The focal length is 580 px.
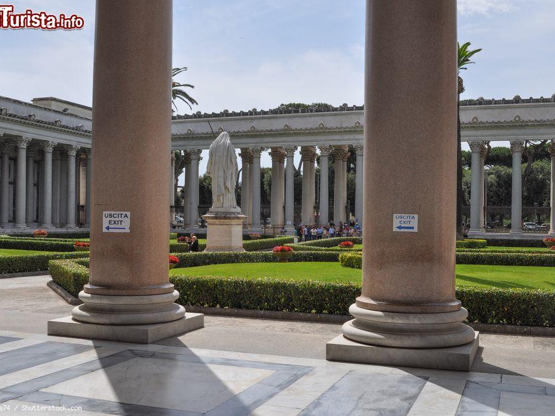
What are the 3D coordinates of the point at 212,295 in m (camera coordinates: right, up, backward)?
(-1.84, -2.49, -16.46)

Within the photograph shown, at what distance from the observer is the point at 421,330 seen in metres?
8.97

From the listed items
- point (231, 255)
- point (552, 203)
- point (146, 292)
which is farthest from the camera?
point (552, 203)

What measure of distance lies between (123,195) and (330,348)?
15.5ft

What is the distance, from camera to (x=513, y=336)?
13512mm

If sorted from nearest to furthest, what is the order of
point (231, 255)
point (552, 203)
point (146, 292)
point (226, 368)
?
1. point (226, 368)
2. point (146, 292)
3. point (231, 255)
4. point (552, 203)

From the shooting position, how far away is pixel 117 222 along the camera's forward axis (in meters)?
10.8

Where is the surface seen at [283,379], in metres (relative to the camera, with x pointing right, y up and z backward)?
(0.08, -2.42, -8.15)

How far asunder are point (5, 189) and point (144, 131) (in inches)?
2443

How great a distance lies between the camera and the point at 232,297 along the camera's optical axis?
16295 millimetres

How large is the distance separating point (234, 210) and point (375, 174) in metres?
22.2

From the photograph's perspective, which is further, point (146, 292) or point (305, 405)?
point (146, 292)

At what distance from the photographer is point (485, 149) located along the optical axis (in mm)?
66104

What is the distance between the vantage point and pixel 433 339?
8.95m

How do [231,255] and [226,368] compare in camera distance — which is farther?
[231,255]

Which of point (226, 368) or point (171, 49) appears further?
point (171, 49)

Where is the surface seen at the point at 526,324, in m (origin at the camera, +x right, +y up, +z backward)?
(5.99, -2.80, -14.00)

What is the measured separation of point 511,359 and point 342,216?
2359 inches

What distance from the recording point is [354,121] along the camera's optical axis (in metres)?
68.5

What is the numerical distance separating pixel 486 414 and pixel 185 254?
20882 millimetres

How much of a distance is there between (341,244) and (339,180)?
39.0m

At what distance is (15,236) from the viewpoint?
47.9 metres

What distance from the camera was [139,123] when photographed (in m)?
10.9
